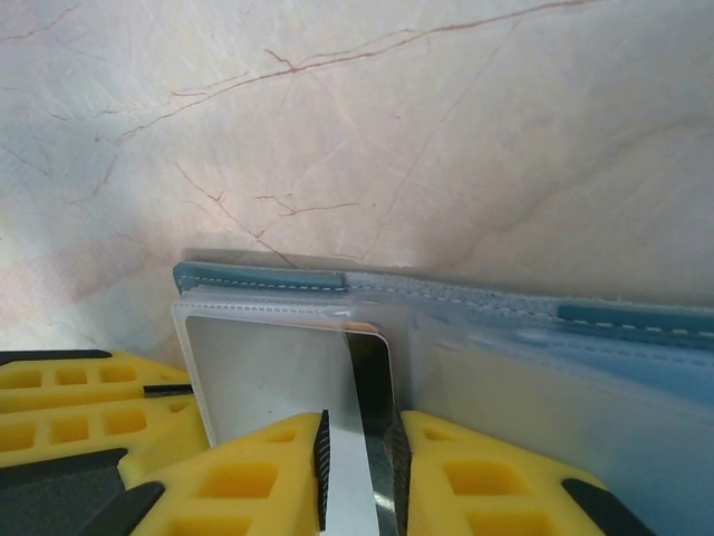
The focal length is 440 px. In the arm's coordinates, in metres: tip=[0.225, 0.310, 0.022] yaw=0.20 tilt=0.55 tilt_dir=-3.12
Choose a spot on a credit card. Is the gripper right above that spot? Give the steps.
Credit card: pixel (373, 373)
Where the gripper would land: (367, 424)
Gap right in the image ≈ 0.000 m
Gap up in the image ≈ 0.012 m
Image right, in the arm's axes = (cos(yaw), sin(yaw)) = (cos(0.20), sin(0.20)) = (0.980, 0.199)
Image up, in the arm's axes = (-sin(yaw), cos(yaw)) = (-0.199, 0.980)
Move = gap right × image right + gap up × image up = 0.000 × (0.980, 0.199) + 0.012 × (-0.199, 0.980) = (-0.002, 0.012) m
Target = tip + move = (0.225, 0.310) + (-0.002, 0.012) = (0.223, 0.322) m
Distance to move = √((-0.002)² + 0.012²) = 0.012 m
Lined up (within 0.02 m)? 0.012 < 0.02, so yes
